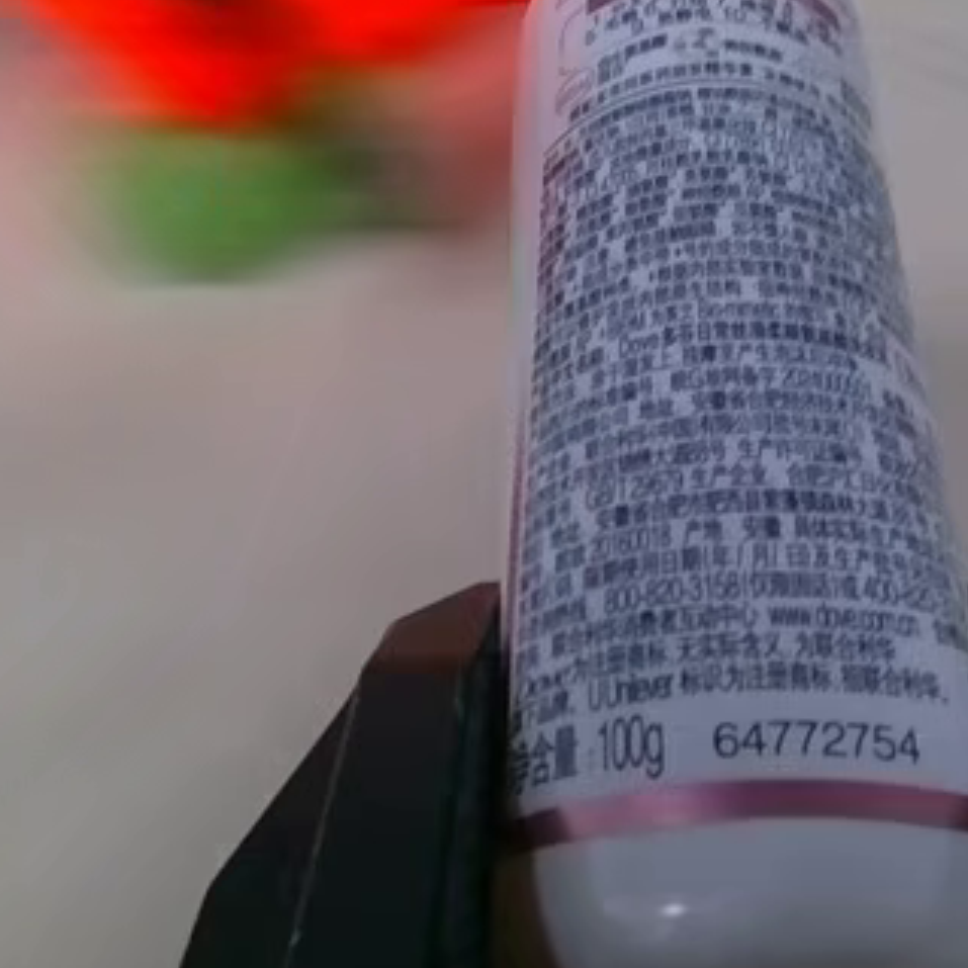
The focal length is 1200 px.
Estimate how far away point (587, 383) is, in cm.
7.8
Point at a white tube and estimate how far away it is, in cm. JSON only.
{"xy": [763, 878], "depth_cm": 6.1}
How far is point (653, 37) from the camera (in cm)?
9.2
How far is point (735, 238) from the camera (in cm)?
8.0
